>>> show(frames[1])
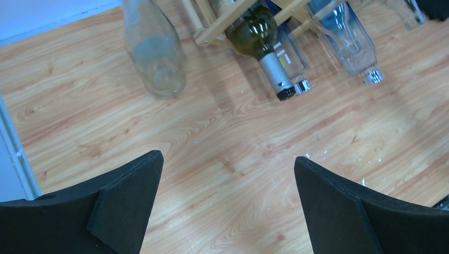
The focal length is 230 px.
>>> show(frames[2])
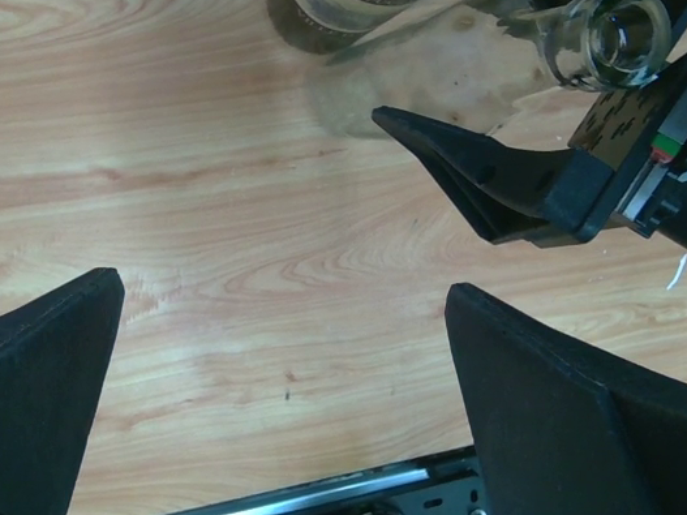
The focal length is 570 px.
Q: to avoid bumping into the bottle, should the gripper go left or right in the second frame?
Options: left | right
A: left
